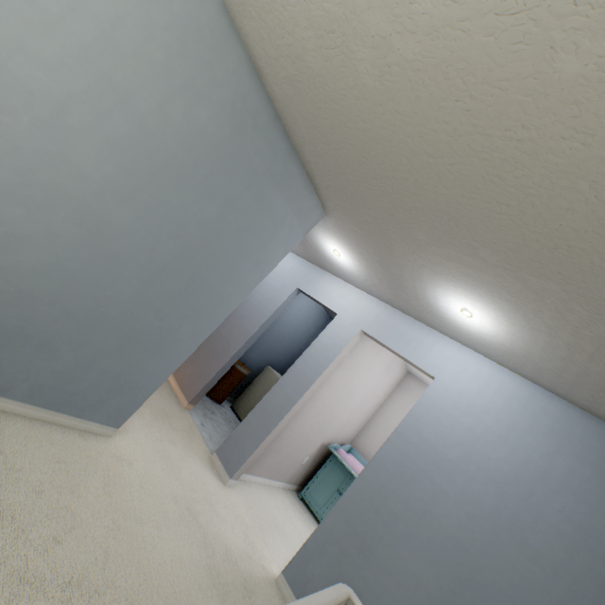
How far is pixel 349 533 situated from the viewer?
7.74ft

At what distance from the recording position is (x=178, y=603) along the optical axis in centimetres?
164

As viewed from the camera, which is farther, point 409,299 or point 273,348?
point 273,348

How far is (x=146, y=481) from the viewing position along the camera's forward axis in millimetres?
2213

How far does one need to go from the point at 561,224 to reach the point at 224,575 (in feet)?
9.18

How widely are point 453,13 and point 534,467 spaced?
8.62 feet

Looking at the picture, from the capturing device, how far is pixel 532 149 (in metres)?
1.09

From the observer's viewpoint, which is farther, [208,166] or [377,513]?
[377,513]

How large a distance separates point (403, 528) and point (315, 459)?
2258 mm

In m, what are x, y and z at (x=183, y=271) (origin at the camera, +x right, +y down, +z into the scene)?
(-0.83, -0.21, 2.11)

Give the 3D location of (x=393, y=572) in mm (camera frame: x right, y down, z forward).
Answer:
(642, 1899, 2129)

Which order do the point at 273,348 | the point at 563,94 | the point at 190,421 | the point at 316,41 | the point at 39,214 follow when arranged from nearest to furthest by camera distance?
the point at 563,94 → the point at 316,41 → the point at 39,214 → the point at 190,421 → the point at 273,348

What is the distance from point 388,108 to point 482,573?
2.80 meters

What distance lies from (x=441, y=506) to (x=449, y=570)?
14.1 inches

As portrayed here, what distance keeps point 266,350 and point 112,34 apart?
4675 millimetres

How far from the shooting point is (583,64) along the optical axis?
32.7 inches

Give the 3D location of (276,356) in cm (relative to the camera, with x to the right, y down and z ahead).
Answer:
(-50, 105, 583)

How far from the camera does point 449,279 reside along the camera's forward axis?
2098 millimetres

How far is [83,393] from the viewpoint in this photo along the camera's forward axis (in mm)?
2049

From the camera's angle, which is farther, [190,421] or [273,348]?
[273,348]

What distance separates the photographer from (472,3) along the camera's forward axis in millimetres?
896

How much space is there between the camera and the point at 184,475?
104 inches

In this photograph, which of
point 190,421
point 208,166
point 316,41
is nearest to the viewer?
point 316,41
